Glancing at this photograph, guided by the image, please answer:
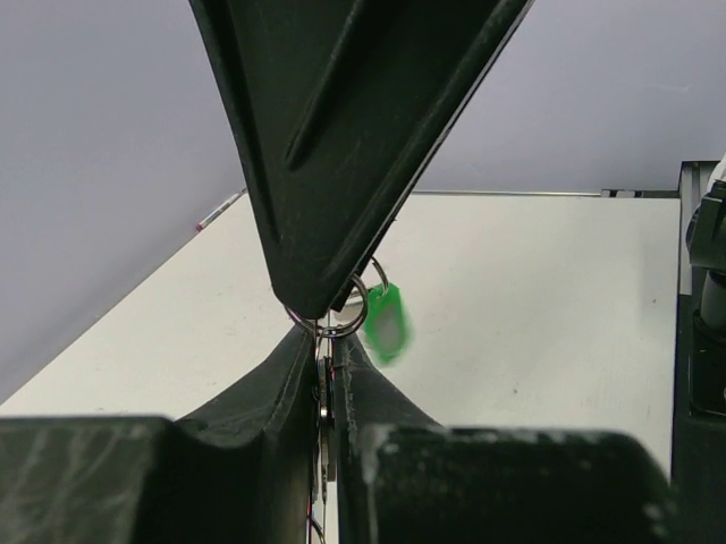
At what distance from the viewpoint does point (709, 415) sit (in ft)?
1.238

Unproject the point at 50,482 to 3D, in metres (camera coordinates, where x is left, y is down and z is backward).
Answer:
(0.020, 0.014, -0.030)

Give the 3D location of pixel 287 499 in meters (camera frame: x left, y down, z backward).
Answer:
(0.012, 0.035, -0.074)

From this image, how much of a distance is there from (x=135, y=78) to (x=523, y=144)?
60.3cm

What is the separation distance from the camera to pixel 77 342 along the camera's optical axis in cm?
66.2

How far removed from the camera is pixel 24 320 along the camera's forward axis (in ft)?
2.123

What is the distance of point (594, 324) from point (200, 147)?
71.2cm

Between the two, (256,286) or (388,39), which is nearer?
(388,39)

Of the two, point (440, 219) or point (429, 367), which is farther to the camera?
point (440, 219)

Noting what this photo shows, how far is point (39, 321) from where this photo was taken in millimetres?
666

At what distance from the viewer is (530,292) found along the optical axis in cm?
53.8

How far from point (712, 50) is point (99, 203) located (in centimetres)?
82.4

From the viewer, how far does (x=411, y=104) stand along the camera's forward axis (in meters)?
0.089

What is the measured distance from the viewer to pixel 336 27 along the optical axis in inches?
3.45

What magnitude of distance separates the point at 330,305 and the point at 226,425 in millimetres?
44

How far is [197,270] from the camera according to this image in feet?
2.454

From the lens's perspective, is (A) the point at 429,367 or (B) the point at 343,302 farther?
(A) the point at 429,367
